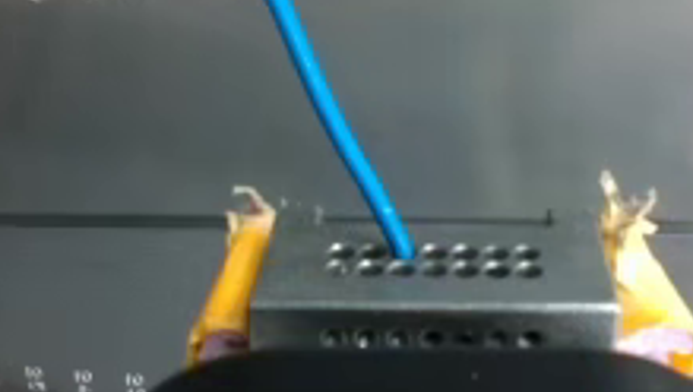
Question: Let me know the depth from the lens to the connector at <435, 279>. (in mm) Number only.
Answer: 110

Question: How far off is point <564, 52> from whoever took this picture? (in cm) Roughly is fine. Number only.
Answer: 23

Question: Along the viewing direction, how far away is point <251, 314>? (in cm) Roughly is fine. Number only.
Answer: 11

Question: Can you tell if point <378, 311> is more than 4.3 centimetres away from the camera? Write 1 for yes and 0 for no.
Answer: 1

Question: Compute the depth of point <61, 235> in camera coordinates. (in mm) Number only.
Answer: 311

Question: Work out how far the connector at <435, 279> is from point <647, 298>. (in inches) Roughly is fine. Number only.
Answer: 1

